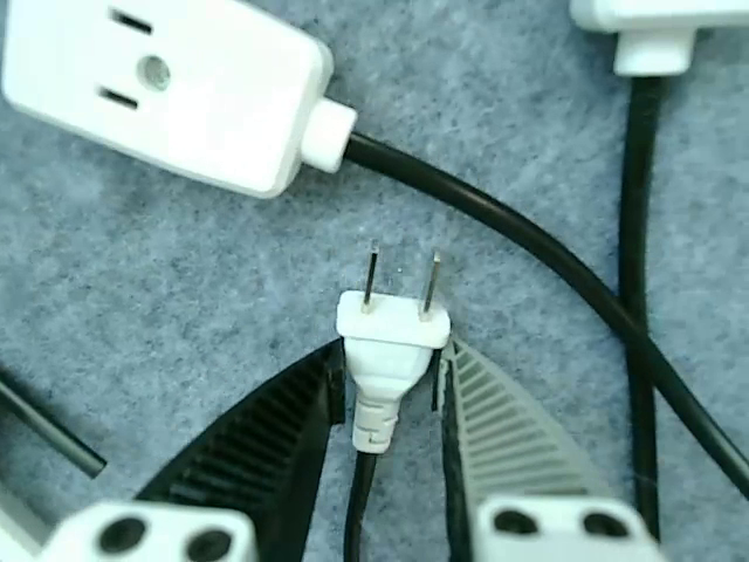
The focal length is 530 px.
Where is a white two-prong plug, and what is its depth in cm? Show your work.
Location: (393, 328)
Endpoints: (345, 356), (446, 342)
Size in pixels = √((446 − 345)² + (356 − 342)²) = 102 px
True size ≈ 2.2 cm
Distance from the camera = focal length × true size / size in pixels = 530 × 2.2 / 102 = 11.4 cm
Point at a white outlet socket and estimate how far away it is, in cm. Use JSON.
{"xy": [164, 76], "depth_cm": 8.7}
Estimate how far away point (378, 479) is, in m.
0.14
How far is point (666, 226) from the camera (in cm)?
11.1
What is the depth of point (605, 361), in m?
0.12
